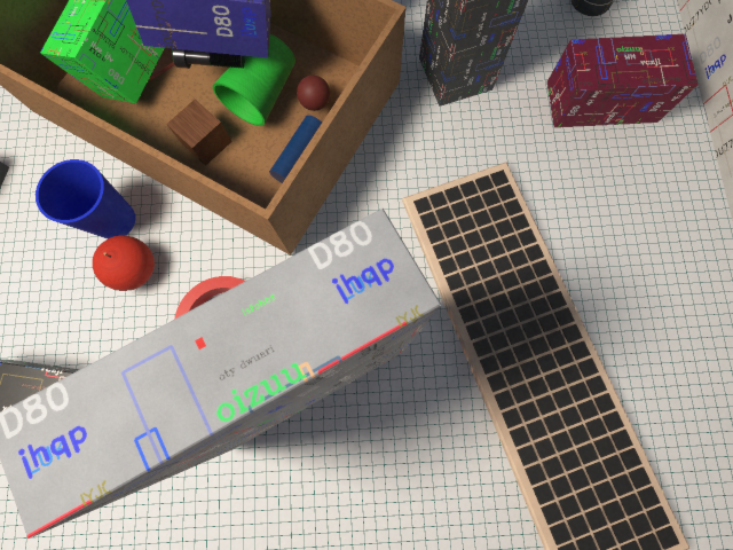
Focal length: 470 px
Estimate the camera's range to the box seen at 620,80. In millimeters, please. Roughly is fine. 505 millimeters
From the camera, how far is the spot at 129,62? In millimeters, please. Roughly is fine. 542 millimeters
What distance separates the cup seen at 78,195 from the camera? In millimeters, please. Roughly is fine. 521 millimeters
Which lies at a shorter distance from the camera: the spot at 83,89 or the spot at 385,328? the spot at 385,328
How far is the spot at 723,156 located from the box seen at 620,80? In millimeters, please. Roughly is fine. 169 millimeters
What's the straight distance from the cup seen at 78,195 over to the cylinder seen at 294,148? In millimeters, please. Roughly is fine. 243 millimeters
